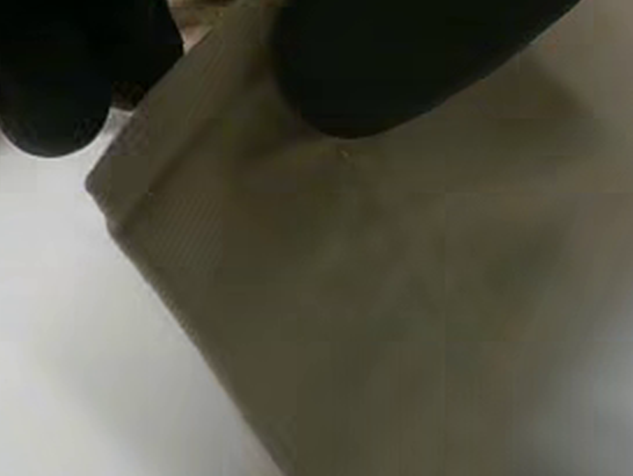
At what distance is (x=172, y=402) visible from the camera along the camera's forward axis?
268 millimetres

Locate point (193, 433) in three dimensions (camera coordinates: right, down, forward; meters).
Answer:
(-0.035, 0.055, 0.258)

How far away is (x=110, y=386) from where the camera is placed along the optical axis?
28.3 centimetres

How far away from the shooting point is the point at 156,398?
0.272 meters

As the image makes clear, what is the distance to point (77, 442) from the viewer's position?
0.278 m

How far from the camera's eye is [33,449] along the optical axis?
28.6 cm

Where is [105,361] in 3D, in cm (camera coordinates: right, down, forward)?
(-6.8, 4.0, 29.0)

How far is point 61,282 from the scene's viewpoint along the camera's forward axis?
323 millimetres

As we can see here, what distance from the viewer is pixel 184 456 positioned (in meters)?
0.256

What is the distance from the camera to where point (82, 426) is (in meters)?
0.280

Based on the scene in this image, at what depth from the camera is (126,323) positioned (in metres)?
0.296
